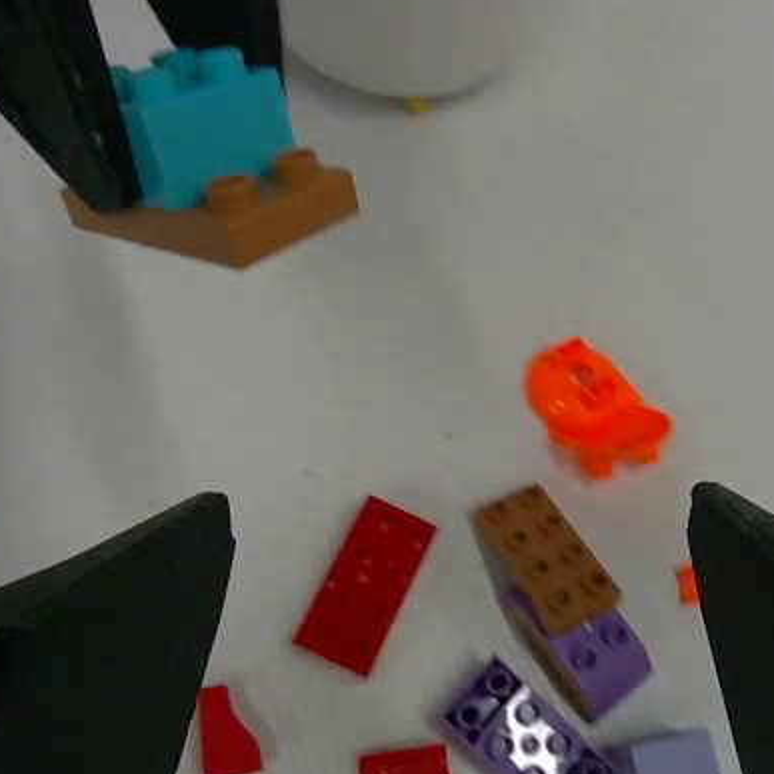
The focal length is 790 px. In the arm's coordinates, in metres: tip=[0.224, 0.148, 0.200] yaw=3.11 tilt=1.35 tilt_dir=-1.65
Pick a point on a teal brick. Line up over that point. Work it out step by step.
Teal brick: pixel (207, 119)
Going straight down, the gripper lands at: (380, 657)
Offset right in the picture ≈ -0.054 m
Offset up in the picture ≈ 0.067 m
Picture right, in the arm's axes = (cos(yaw), sin(yaw)) = (cos(3.11), sin(3.11)) = (-1.000, 0.032)
Picture up, in the arm's axes = (-sin(yaw), cos(yaw)) = (-0.032, -1.000)
Move = offset right × picture right + offset up × picture up = -0.054 × (-1.000, 0.032) + 0.067 × (-0.032, -1.000) = (0.052, -0.069) m
New position = tip + move = (0.224, 0.148) + (0.052, -0.069) = (0.276, 0.079) m
Length of the move = √(0.052² + (-0.069)²) = 0.086 m
Lined up before moving (within 0.02 m)? 0.086 ≥ 0.02, so no
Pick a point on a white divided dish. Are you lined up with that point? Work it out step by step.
White divided dish: pixel (401, 9)
Going straight down, the gripper lands at: (380, 657)
Offset right in the picture ≈ -0.013 m (measured in the arm's xy plane; from this camera angle, the point appears right of the landing spot)
Offset up in the picture ≈ 0.271 m
Picture right, in the arm's axes = (cos(yaw), sin(yaw)) = (cos(3.11), sin(3.11)) = (-1.000, 0.032)
Picture up, in the arm's axes = (-sin(yaw), cos(yaw)) = (-0.032, -1.000)
Move = offset right × picture right + offset up × picture up = -0.013 × (-1.000, 0.032) + 0.271 × (-0.032, -1.000) = (0.004, -0.271) m
New position = tip + move = (0.224, 0.148) + (0.004, -0.271) = (0.228, -0.123) m
Length of the move = √(0.004² + (-0.271)²) = 0.271 m
Lined up (within 0.02 m)? 0.271 ≥ 0.02, so no
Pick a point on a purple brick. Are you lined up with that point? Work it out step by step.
Purple brick: pixel (513, 731)
Going straight down, the gripper lands at: (380, 657)
Offset right in the picture ≈ 0.050 m
Offset up in the picture ≈ -0.024 m
Picture right, in the arm's axes = (cos(yaw), sin(yaw)) = (cos(3.11), sin(3.11)) = (-1.000, 0.032)
Picture up, in the arm's axes = (-sin(yaw), cos(yaw)) = (-0.032, -1.000)
Move = offset right × picture right + offset up × picture up = 0.050 × (-1.000, 0.032) + (-0.024) × (-0.032, -1.000) = (-0.049, 0.026) m
New position = tip + move = (0.224, 0.148) + (-0.049, 0.026) = (0.175, 0.174) m
Length of the move = √((-0.049)² + 0.026²) = 0.055 m
Lined up (within 0.02 m)? 0.055 ≥ 0.02, so no
